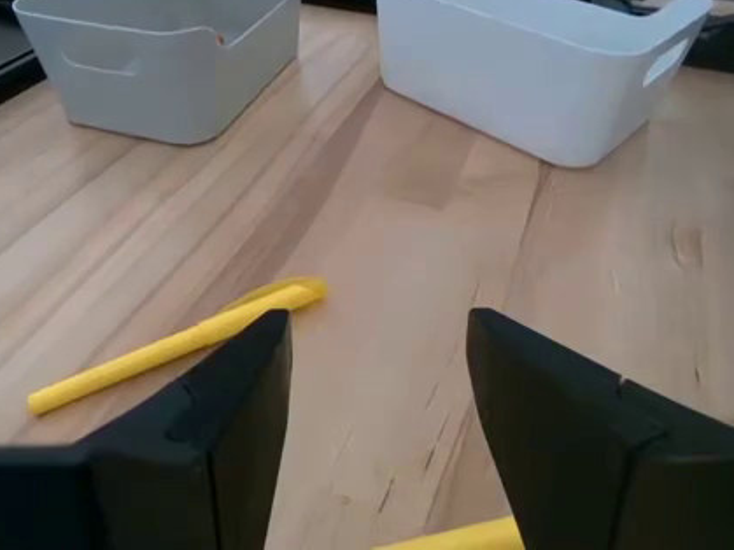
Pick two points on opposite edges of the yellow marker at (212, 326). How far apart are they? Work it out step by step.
True span: about 13.6 cm
Edge pixels: (29, 404), (321, 280)
Span in pixels = sqrt((321 - 29)^2 + (404 - 280)^2) = 317 px
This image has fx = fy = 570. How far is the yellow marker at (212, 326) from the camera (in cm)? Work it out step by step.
Distance from the camera = focal length * true span / span in pixels = 570 * 13.6 / 317 = 24.5 cm
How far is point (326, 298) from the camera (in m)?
0.282
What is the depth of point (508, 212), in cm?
33.2
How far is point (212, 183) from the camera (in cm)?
35.5
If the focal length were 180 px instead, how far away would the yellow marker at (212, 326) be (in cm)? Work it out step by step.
Distance from the camera = focal length * true span / span in pixels = 180 * 13.6 / 317 = 7.7 cm
